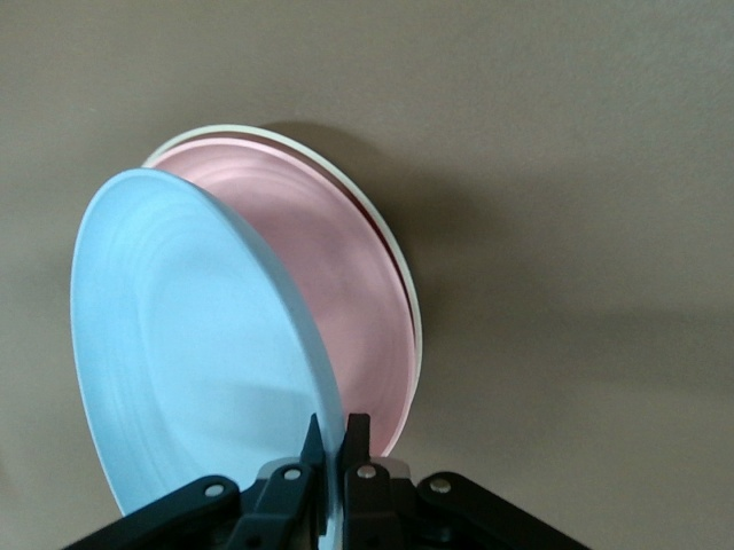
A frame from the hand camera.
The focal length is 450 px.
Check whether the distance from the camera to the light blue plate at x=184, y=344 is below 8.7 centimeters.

No.

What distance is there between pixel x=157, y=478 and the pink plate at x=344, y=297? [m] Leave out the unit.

0.137

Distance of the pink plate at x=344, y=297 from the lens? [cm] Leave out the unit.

21.4

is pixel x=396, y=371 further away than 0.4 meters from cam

No.

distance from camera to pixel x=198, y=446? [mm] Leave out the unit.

220

